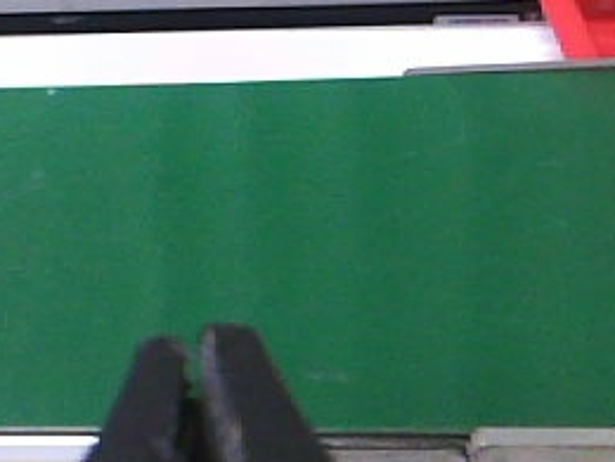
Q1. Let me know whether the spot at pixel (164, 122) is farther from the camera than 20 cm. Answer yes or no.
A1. yes

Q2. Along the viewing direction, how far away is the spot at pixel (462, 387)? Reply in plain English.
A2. In camera coordinates, the spot at pixel (462, 387) has a depth of 26.0 cm.

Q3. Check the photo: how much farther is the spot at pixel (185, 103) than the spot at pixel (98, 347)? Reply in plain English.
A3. Behind the spot at pixel (98, 347), at a greater camera distance, sits the spot at pixel (185, 103), by 8.7 cm.

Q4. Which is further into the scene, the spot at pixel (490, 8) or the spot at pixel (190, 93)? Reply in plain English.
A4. Of the pair the spot at pixel (490, 8) and the spot at pixel (190, 93), the one farther out is the spot at pixel (490, 8).

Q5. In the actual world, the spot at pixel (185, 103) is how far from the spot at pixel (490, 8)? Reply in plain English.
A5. The direct distance between the spot at pixel (185, 103) and the spot at pixel (490, 8) works out to 24.3 cm.

